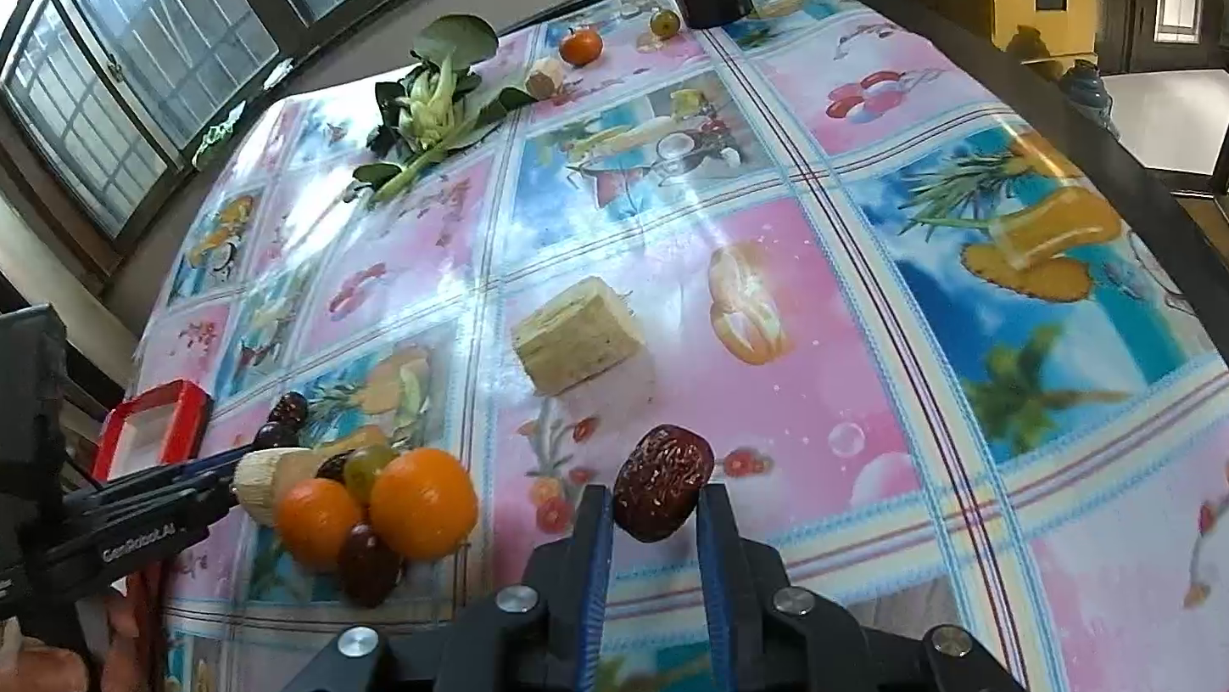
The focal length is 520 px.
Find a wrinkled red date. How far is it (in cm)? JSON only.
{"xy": [658, 484], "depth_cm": 12.3}
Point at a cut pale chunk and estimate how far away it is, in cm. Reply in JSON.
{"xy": [578, 334], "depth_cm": 16.0}
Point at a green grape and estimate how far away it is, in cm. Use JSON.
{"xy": [361, 469], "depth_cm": 16.4}
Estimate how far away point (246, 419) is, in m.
0.255
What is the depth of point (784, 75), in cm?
25.1
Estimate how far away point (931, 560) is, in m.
0.108
